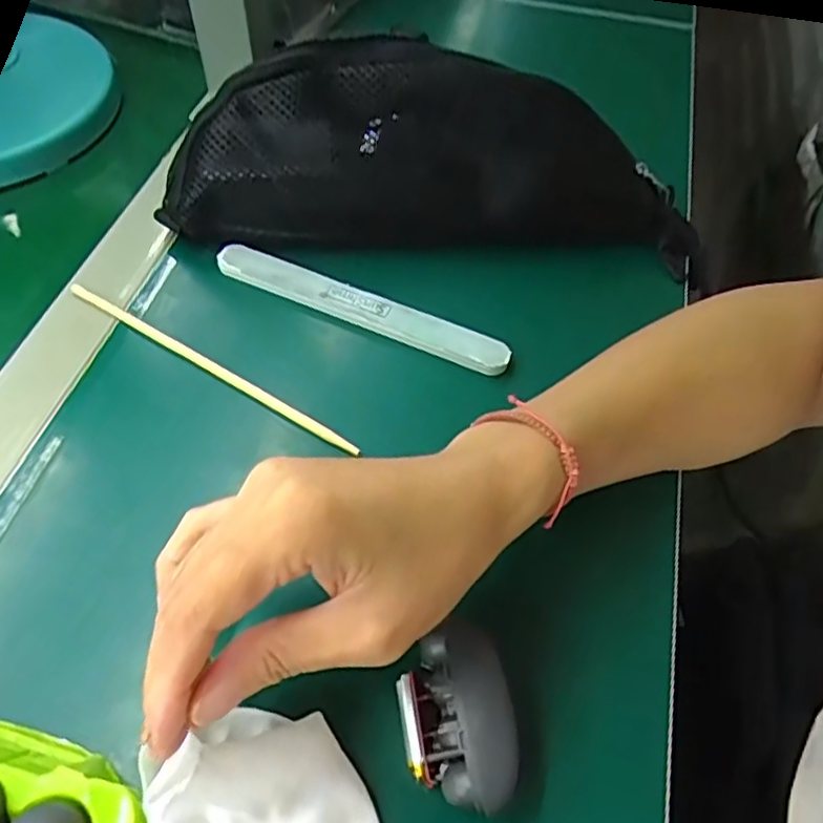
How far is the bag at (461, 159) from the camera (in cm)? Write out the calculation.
Edges: (166, 182), (694, 229)
Actual span ≈ 30.2 cm
Span in the image = sqrt((694 - 166)^2 + (229 - 182)^2) = 530 px
Focal length ≈ 670 px
Depth = focal length * actual span / span in the image = 670 * 30.2 / 530 = 38.2 cm
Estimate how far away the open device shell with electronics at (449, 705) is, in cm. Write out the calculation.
Edges: (453, 617), (484, 814)
Actual span ≈ 7.2 cm
Span in the image = sqrt((484 - 453)^2 + (814 - 617)^2) = 199 px
Depth = focal length * actual span / span in the image = 670 * 7.2 / 199 = 24.2 cm
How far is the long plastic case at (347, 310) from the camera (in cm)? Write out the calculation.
Edges: (218, 253), (508, 364)
Actual span ≈ 17.0 cm
Span in the image = sqrt((508 - 218)^2 + (364 - 253)^2) = 311 px
Depth = focal length * actual span / span in the image = 670 * 17.0 / 311 = 36.6 cm
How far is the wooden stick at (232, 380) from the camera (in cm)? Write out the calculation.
Edges: (71, 286), (359, 453)
Actual span ≈ 17.2 cm
Span in the image = sqrt((359 - 71)^2 + (453 - 286)^2) = 333 px
Depth = focal length * actual span / span in the image = 670 * 17.2 / 333 = 34.6 cm
